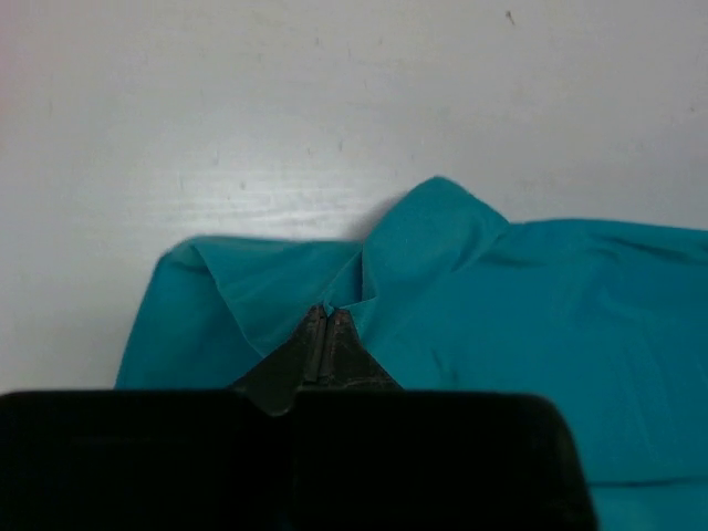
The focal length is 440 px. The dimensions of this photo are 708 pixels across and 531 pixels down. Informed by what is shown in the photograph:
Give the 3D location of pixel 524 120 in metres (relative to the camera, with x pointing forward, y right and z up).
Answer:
(0.270, 0.112, 0.094)

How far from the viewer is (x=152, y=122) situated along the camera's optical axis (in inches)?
8.68

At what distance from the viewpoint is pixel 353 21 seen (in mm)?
246

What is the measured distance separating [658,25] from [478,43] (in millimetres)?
140

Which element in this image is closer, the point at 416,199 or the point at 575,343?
the point at 416,199

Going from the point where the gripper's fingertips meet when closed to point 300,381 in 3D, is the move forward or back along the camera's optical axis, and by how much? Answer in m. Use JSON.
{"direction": "back", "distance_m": 0.065}

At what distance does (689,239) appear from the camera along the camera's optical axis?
28.8cm

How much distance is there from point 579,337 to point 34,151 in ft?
1.053

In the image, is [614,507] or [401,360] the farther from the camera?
[614,507]

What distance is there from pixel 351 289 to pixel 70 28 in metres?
0.190

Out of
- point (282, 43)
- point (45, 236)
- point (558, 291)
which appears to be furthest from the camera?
point (558, 291)

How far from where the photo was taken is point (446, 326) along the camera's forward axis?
0.818ft

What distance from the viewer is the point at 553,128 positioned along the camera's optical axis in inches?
10.83

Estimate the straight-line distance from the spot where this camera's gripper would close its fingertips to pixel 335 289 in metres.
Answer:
0.069

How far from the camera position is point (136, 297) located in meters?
0.218

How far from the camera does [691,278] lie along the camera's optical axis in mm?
292

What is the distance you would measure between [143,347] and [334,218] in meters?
0.119

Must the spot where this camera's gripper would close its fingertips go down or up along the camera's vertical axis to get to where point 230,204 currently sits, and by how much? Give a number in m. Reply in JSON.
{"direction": "up", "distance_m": 0.051}

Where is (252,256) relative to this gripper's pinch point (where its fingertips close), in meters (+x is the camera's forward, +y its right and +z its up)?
(0.072, -0.042, 0.024)

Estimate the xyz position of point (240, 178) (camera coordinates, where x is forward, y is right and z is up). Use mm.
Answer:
(230, -56, 48)

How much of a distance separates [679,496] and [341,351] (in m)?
0.310

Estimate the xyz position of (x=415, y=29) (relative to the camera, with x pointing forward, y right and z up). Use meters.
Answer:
(0.254, 0.041, 0.142)

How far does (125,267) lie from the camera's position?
0.712 feet

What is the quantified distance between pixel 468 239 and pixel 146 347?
0.180 metres

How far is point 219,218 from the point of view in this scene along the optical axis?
0.747ft

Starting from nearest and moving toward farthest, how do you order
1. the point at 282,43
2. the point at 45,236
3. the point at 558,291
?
the point at 45,236
the point at 282,43
the point at 558,291

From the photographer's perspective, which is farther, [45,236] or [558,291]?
[558,291]
